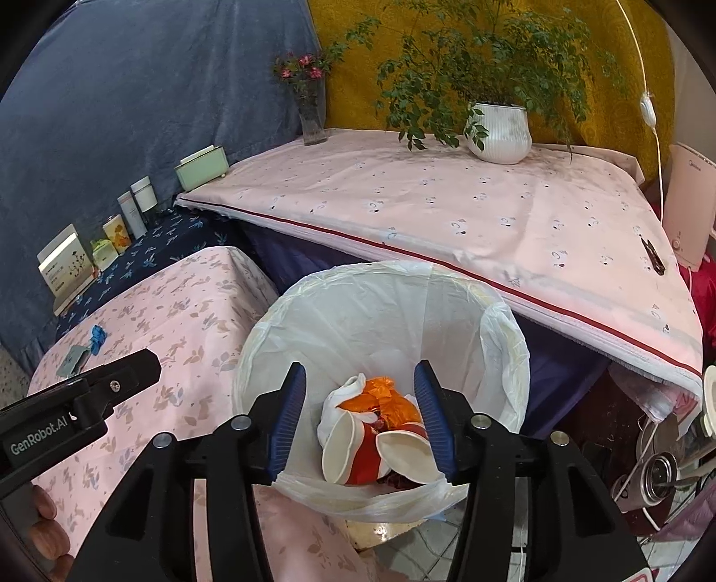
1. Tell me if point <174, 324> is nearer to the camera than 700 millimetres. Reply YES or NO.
YES.
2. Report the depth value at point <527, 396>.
159 millimetres.
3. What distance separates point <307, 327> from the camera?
311 millimetres.
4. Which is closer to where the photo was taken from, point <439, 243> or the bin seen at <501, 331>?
The bin seen at <501, 331>.
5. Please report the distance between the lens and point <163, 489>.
44 millimetres.
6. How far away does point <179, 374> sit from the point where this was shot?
248 millimetres.
